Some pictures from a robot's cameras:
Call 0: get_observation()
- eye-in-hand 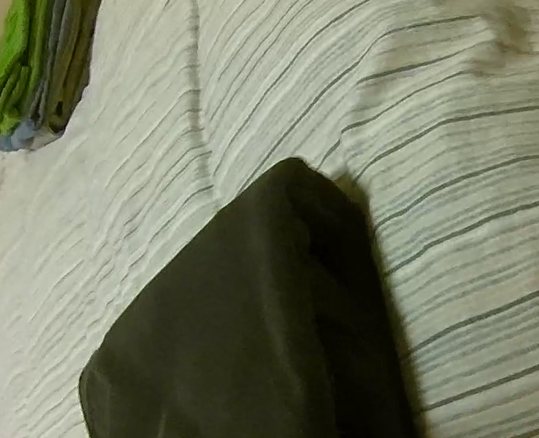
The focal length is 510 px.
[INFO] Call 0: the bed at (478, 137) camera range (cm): 19.7
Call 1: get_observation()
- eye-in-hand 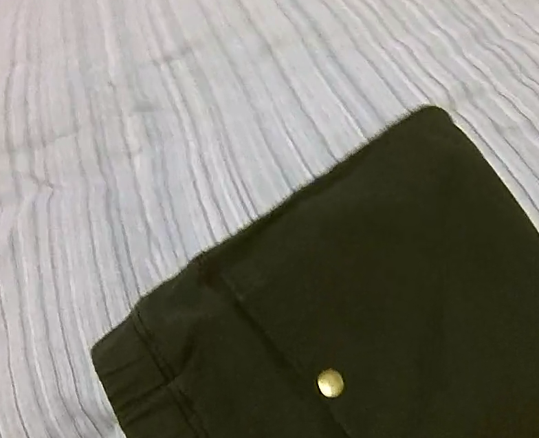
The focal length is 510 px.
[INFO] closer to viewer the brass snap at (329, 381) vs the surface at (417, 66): brass snap at (329, 381)
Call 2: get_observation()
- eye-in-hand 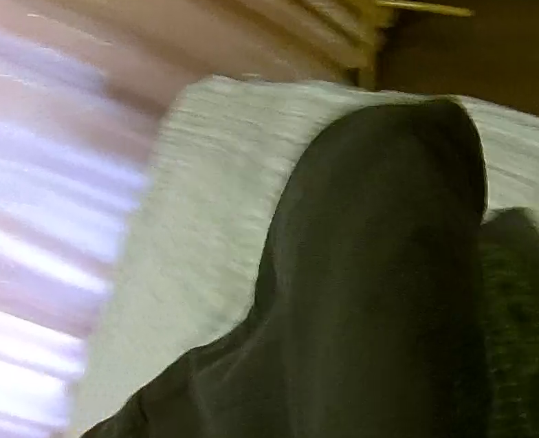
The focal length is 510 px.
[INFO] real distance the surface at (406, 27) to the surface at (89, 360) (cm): 156.9
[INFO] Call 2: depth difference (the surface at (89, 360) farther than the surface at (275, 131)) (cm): 46.2
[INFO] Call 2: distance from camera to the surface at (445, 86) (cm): 150.2
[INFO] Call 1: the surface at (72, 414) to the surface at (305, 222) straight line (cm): 23.6
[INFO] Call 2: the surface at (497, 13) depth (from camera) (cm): 143.8
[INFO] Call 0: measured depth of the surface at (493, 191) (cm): 18.4
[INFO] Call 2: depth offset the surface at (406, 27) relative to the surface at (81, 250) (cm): 24.7
